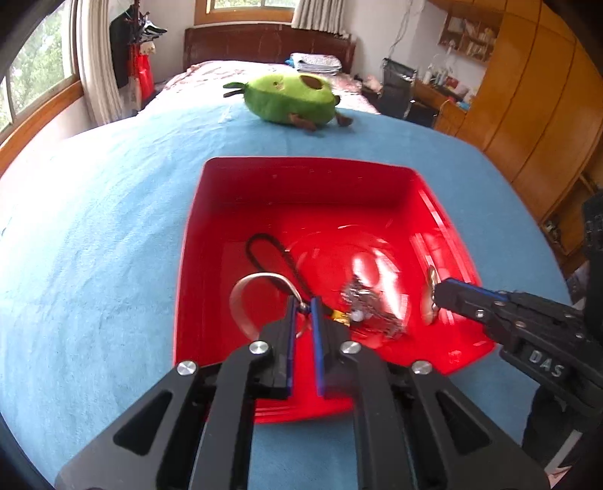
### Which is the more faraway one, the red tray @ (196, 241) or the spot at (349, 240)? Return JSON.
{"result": "spot at (349, 240)"}

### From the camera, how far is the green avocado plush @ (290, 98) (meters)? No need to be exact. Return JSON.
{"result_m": 0.35}

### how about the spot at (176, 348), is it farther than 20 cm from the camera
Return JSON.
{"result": false}

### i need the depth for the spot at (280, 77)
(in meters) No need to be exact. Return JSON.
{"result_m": 0.34}

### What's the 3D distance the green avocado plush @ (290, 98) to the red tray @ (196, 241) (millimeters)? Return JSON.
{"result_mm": 314}

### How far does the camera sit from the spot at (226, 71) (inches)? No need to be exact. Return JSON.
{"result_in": 61}

